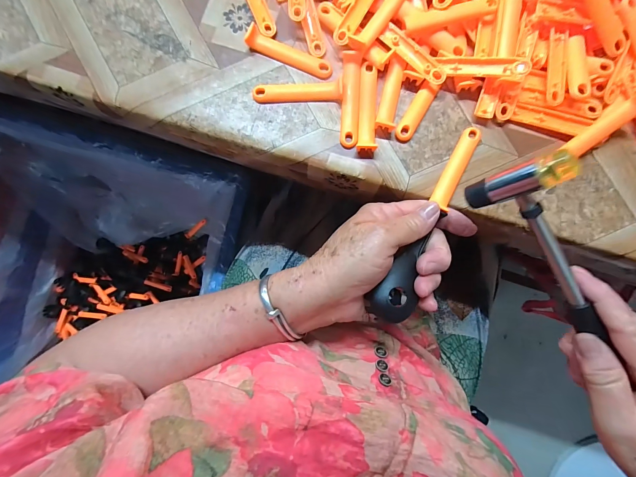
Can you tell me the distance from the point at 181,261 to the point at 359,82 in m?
0.838

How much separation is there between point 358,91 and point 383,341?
0.746 feet

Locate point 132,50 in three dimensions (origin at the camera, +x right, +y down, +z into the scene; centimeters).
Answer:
(-16.3, -16.5, 26.5)

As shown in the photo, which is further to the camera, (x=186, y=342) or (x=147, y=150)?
(x=147, y=150)

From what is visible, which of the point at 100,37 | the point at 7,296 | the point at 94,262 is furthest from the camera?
the point at 94,262

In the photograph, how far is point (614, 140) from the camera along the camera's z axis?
0.247 meters

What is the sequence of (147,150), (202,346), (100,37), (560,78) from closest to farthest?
(202,346), (560,78), (100,37), (147,150)

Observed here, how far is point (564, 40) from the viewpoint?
240 millimetres

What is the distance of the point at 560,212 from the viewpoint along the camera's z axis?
243mm

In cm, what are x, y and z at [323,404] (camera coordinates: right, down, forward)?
(0.3, 10.0, 18.1)

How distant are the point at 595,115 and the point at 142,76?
0.382 metres

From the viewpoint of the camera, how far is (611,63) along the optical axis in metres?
0.239

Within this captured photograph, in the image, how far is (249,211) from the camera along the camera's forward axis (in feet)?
1.808

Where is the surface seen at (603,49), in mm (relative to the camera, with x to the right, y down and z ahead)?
(227, -150, 240)

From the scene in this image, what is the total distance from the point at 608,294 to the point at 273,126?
267 mm

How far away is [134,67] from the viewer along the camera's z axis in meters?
0.264

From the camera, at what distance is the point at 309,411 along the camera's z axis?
6.90 inches

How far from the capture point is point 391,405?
0.198 metres

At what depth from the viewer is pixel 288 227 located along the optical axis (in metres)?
0.397

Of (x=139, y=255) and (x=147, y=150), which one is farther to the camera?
(x=139, y=255)

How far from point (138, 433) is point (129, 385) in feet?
0.233

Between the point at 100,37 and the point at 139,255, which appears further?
the point at 139,255

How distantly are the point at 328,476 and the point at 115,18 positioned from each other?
1.273 feet
